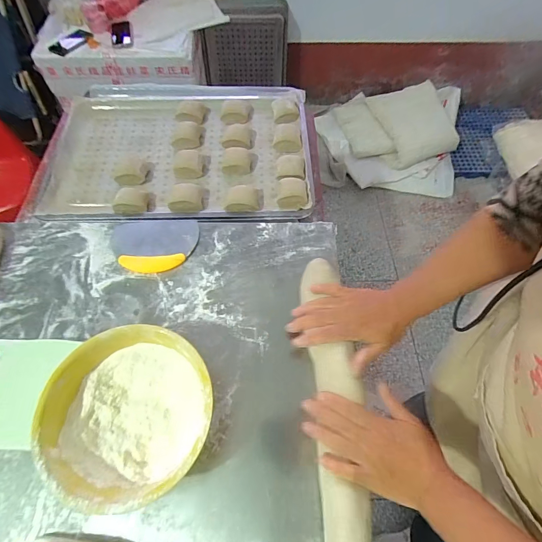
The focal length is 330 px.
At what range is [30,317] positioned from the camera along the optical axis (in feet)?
1.81

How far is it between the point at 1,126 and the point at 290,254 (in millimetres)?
1436

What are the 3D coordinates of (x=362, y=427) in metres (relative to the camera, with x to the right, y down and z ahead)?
(0.121, 0.205, 0.438)

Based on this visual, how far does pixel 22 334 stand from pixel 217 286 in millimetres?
318

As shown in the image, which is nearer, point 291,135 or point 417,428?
point 417,428

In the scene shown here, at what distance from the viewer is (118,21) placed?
4.404 ft

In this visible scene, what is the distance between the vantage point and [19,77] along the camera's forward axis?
1.34m

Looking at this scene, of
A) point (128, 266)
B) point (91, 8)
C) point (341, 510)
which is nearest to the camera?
point (341, 510)

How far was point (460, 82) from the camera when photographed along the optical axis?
179.7 centimetres

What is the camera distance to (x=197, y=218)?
26.95 inches

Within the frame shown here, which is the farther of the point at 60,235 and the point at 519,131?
the point at 519,131

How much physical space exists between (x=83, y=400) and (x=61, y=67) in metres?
1.38

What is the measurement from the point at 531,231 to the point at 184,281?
0.49 metres

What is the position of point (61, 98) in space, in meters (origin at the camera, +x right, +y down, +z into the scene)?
(-0.864, -0.712, 1.381)

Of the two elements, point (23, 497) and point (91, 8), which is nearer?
point (23, 497)

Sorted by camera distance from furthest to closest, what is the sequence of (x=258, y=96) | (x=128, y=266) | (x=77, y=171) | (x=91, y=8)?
(x=91, y=8)
(x=258, y=96)
(x=77, y=171)
(x=128, y=266)

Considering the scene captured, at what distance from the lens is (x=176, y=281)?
58.5 centimetres

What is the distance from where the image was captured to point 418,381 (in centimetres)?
126.5

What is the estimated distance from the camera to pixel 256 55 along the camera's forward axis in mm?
1617

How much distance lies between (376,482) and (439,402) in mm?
296

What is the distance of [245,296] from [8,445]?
1.259 ft

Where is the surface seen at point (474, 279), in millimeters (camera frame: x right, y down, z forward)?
(255, 11, 418)

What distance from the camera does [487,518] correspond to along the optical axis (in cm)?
33.7
